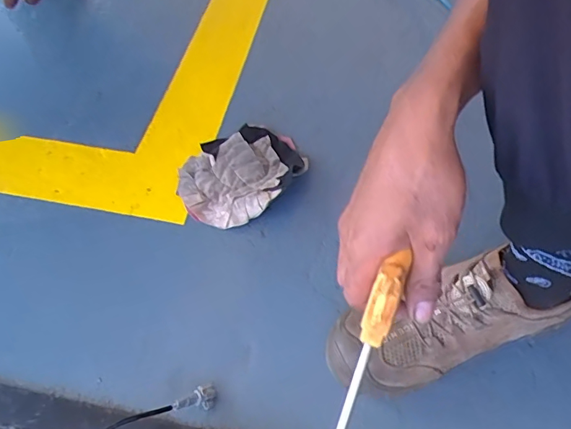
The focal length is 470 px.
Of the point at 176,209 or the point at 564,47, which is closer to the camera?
the point at 564,47

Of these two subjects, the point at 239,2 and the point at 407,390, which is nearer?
the point at 407,390

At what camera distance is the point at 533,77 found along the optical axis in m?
0.255

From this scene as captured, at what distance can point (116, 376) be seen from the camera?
0.514 meters

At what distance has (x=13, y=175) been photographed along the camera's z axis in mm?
667

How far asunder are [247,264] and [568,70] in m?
0.418

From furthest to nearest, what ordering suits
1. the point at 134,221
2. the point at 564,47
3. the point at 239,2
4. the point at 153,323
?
1. the point at 239,2
2. the point at 134,221
3. the point at 153,323
4. the point at 564,47

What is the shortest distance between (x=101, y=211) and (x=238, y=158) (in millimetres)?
197

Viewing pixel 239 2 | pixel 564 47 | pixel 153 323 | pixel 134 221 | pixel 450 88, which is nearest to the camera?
pixel 564 47

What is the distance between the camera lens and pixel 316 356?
0.522 meters

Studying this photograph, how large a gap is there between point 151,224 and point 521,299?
0.442m

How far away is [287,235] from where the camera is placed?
608 millimetres

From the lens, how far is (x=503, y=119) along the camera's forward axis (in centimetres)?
30.5

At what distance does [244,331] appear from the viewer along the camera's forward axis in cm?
52.9

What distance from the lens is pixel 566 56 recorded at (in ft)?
0.756

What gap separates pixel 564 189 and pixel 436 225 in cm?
9.4

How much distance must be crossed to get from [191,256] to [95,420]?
0.680 feet

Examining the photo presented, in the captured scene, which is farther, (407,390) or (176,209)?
(176,209)

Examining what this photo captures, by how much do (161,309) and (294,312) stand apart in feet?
0.521

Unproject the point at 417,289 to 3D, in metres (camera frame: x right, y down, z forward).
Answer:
(0.092, 0.052, 0.327)

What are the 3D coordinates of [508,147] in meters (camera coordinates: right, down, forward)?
(0.154, -0.046, 0.322)

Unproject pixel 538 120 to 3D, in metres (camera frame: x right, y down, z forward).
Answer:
(0.152, -0.056, 0.280)

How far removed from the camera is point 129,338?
0.532m
